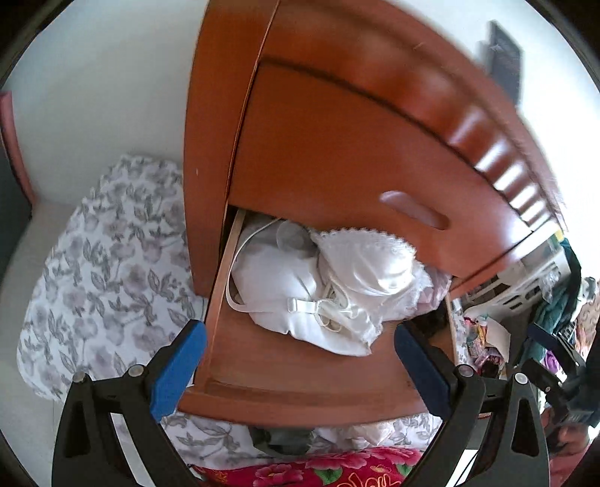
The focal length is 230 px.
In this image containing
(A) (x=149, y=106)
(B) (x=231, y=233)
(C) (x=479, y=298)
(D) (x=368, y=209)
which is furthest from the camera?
(C) (x=479, y=298)

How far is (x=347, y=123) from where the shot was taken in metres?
0.147

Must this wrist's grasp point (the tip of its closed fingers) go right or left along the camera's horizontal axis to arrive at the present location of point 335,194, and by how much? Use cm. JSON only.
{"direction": "right", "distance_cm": 3.5}

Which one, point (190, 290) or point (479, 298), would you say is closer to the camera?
point (190, 290)

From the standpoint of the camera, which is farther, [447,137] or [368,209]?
[368,209]

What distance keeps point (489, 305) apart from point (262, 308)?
0.826 metres

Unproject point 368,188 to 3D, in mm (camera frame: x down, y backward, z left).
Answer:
(-64, -198, -63)

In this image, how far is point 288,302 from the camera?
23.0cm

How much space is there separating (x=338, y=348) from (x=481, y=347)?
2.395 ft

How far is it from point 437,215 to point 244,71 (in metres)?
0.226

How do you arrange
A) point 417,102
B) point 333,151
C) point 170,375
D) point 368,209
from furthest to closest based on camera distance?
point 368,209 → point 333,151 → point 417,102 → point 170,375

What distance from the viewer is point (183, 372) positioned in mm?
78

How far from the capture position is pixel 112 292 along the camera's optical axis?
36.0 cm

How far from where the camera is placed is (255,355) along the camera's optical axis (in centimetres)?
25.5

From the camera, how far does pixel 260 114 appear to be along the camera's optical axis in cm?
14.5

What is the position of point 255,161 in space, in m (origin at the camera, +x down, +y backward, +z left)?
(-0.083, -0.184, 0.037)

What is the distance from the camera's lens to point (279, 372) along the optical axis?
9.99 inches

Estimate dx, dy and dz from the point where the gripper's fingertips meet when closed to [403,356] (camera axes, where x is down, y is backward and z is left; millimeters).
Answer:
(12, 36, -50)

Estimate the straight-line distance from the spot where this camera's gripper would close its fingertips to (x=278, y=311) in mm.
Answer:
108

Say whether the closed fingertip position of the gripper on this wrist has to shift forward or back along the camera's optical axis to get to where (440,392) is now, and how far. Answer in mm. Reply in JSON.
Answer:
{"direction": "back", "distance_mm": 71}

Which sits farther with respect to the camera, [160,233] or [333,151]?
[160,233]

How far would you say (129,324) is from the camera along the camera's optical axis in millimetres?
348

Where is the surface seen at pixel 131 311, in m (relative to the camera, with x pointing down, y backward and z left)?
(0.108, -0.361, 0.336)

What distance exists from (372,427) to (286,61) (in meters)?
0.489

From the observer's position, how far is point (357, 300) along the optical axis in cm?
28.9

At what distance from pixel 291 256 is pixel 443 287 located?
0.851 feet

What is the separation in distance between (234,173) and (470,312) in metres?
0.887
